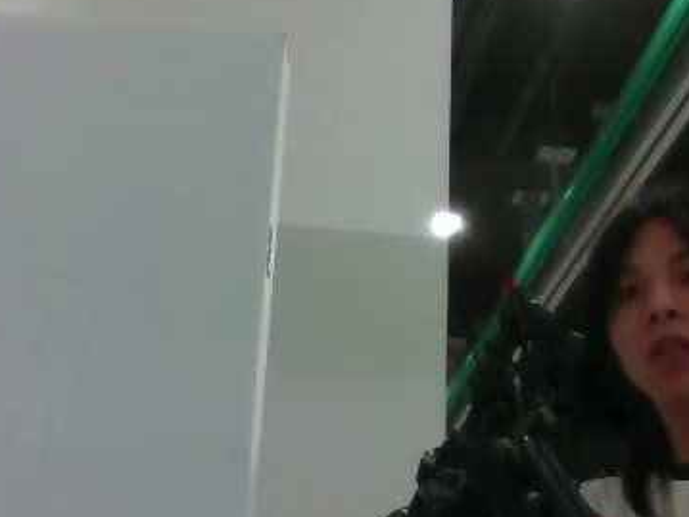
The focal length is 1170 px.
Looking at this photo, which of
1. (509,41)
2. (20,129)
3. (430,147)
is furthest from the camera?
(509,41)

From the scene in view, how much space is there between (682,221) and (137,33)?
0.543m

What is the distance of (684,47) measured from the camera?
389.2 centimetres

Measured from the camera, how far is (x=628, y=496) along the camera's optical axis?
3.830ft

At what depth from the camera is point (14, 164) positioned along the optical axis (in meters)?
0.967

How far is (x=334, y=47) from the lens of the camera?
2344 millimetres

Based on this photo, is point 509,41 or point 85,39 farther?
point 509,41

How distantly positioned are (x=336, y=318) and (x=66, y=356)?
46.78 inches

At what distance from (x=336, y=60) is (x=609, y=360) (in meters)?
1.232

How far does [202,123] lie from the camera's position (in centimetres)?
100.7

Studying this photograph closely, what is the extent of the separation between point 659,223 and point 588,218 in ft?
11.620

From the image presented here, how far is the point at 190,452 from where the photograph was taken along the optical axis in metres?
0.884

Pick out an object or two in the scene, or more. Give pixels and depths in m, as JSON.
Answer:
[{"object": "person", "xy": [676, 394], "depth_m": 1.138}]

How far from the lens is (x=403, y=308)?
2.097 metres

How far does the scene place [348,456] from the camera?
77.28 inches

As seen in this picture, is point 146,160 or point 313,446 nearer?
point 146,160

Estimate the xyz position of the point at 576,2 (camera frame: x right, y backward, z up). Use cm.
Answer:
(86.3, -453.5, 95.8)

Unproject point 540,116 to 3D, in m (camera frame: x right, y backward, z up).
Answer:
(0.832, -5.140, 0.608)
